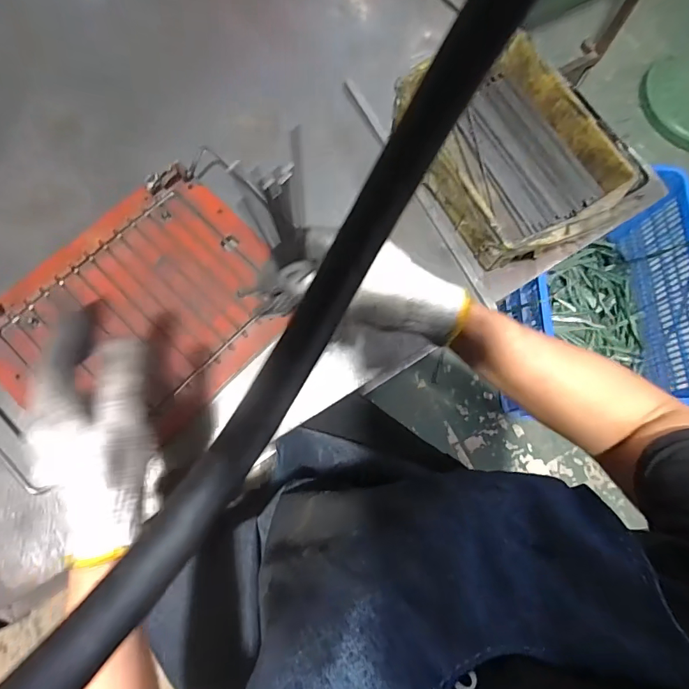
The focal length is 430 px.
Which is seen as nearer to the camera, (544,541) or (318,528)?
(544,541)

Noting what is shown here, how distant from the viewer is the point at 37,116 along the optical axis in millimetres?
527

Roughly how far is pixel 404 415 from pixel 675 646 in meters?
0.976

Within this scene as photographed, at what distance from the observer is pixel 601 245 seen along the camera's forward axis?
123.3cm

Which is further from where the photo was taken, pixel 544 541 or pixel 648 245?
pixel 648 245

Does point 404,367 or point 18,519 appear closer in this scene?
point 18,519

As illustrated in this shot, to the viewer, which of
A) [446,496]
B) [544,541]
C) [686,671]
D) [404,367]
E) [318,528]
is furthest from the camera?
[404,367]

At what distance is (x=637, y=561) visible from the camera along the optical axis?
193 millimetres

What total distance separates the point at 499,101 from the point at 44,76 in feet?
1.915

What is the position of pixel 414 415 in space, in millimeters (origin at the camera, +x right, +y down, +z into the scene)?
(186, 189, 1135)

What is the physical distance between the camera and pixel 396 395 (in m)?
1.136

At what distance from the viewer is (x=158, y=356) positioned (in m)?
0.450

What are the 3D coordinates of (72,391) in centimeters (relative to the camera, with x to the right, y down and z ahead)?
(-18.1, 3.1, 28.4)

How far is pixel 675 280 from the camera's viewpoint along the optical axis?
40.39 inches

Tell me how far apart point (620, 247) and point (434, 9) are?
900 mm

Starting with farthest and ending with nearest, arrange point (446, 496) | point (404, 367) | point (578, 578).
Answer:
point (404, 367) → point (446, 496) → point (578, 578)

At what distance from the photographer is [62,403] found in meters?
0.277

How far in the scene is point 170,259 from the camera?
18.86 inches

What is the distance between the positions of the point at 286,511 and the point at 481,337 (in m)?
0.305

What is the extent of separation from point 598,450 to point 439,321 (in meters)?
0.177

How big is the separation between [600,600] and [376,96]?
56.9 centimetres

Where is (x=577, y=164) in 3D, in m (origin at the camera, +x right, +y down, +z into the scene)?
(0.273, -0.211, 0.499)

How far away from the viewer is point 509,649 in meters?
0.200
